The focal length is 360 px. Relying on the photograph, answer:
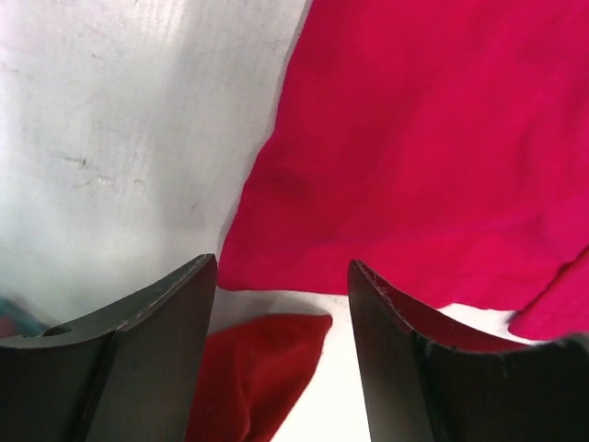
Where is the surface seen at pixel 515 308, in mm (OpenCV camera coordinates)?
(138, 52, 222)

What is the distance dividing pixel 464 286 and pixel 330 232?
9.1 centimetres

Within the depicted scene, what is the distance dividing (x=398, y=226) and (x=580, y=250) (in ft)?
0.36

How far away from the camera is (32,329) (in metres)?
0.18

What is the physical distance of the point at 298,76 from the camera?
13.2cm

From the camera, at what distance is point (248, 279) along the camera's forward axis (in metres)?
0.18

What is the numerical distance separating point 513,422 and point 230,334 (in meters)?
0.14

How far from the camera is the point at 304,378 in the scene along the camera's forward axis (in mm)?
188

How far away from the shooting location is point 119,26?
117mm

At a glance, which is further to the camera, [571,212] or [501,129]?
[571,212]

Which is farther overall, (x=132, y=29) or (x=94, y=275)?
(x=94, y=275)

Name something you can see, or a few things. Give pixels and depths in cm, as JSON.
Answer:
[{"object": "darker brick-red t-shirt", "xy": [259, 369], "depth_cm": 17.1}, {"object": "pink shirt", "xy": [433, 138], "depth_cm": 15.1}]

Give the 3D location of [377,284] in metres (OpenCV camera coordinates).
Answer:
(0.026, 0.018, 0.111)

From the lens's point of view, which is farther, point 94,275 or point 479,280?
point 479,280

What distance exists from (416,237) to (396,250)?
0.01 meters

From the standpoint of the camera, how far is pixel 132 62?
12.4 cm

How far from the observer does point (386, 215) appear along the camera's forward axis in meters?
0.17

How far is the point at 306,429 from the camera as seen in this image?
28.5cm
